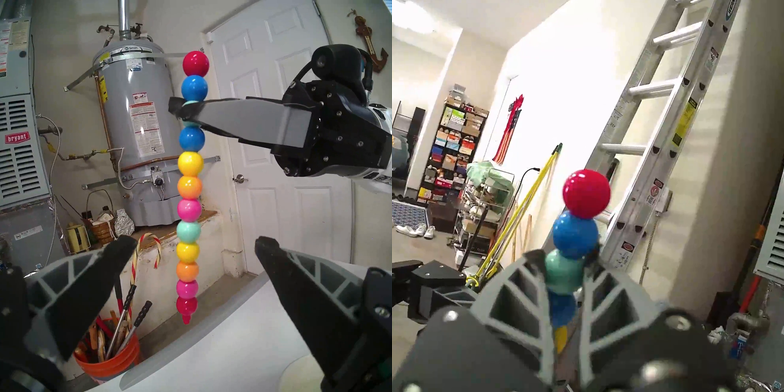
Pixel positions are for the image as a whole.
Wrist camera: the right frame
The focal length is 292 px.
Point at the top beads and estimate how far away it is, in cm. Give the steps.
Pixel: (586, 196)
Edges: (564, 183), (607, 205)
Size in the image = √((607 − 564)² + (205 − 183)²) = 48 px
Physical size ≈ 1.6 cm
Depth = focal length × physical size / size in the image = 292 × 1.6 / 48 = 9.7 cm
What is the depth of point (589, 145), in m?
2.00
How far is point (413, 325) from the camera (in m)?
1.81
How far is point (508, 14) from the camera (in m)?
4.02
